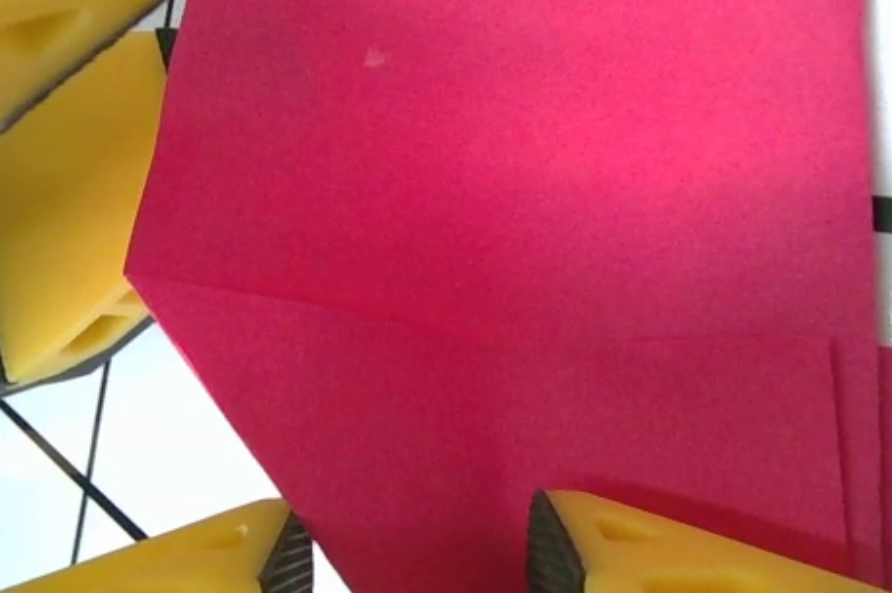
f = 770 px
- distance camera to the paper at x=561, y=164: 4.3 inches
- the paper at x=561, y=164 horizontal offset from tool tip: 0.8 inches to the right
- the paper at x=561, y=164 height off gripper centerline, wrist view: 1.3 inches up
